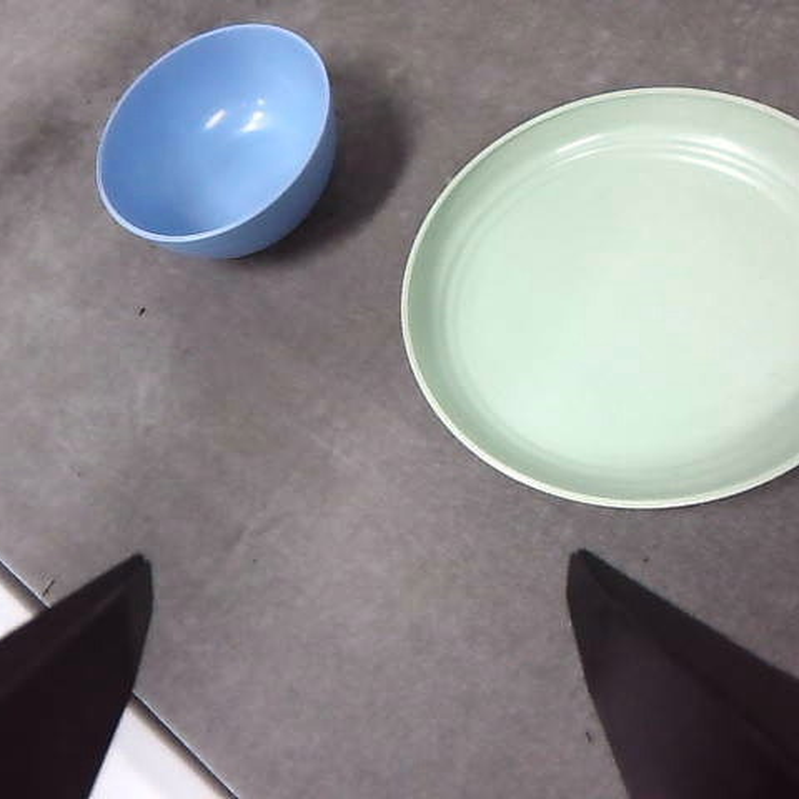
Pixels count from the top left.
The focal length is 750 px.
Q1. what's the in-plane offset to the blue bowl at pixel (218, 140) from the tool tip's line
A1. Approximately 3 inches to the left and 2 inches up.

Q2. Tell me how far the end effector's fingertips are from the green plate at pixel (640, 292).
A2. It's 10 inches.

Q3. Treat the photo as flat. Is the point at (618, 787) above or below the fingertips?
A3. The point at (618, 787) appears below the fingertips in the photo.

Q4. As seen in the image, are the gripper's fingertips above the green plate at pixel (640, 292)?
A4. No.

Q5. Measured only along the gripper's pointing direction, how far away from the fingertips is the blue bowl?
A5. Around 14 inches forward.

